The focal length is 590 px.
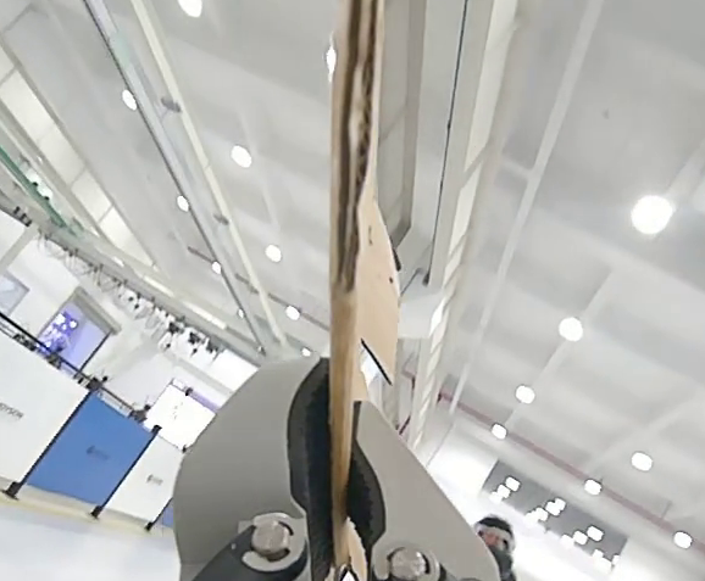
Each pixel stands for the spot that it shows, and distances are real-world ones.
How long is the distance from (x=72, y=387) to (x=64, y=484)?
3.146 ft

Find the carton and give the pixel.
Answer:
(359, 123)

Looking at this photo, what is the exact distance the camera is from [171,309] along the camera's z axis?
646.2 cm

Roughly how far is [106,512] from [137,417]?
4.206ft

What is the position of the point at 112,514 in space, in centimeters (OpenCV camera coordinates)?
(-246.2, 225.4, 557.2)

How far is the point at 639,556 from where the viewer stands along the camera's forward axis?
6.52m

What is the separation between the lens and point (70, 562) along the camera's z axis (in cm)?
350.7

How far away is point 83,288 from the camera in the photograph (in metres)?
6.57

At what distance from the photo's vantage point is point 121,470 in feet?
17.04

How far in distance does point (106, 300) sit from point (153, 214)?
116.3 centimetres

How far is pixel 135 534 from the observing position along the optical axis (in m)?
5.48

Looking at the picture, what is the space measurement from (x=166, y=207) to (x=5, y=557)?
15.810ft

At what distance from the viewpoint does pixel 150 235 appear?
6983mm

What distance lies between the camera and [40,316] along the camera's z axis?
20.818 ft

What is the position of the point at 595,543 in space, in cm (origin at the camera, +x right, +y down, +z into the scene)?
(294.8, 299.8, 658.3)
